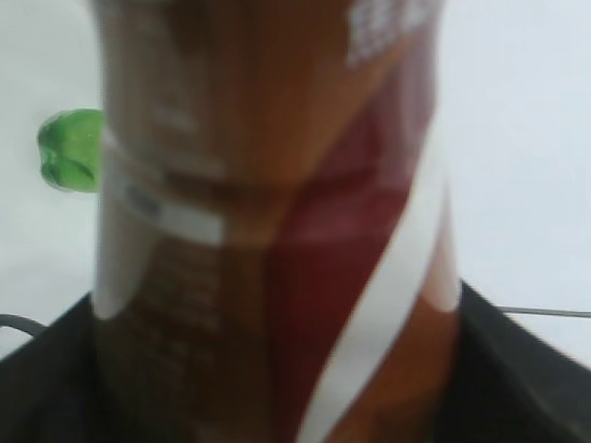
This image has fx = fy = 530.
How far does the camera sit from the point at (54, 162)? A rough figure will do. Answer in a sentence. The estimated depth of the point at (54, 162) from the camera is 393 millimeters.
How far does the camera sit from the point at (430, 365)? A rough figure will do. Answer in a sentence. The estimated depth of the point at (430, 365) from the camera is 85 millimeters.
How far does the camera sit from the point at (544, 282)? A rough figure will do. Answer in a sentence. The estimated depth of the point at (544, 282) from the camera is 612 millimeters.
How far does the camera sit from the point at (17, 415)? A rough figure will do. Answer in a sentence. The estimated depth of the point at (17, 415) from the camera is 66 millimeters.
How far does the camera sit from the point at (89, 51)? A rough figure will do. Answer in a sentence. The estimated depth of the point at (89, 51) from the camera is 438 millimeters.
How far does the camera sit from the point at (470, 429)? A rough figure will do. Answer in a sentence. The estimated depth of the point at (470, 429) from the camera is 87 millimeters.
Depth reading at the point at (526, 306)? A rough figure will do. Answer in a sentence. The depth of the point at (526, 306) is 623 millimeters.
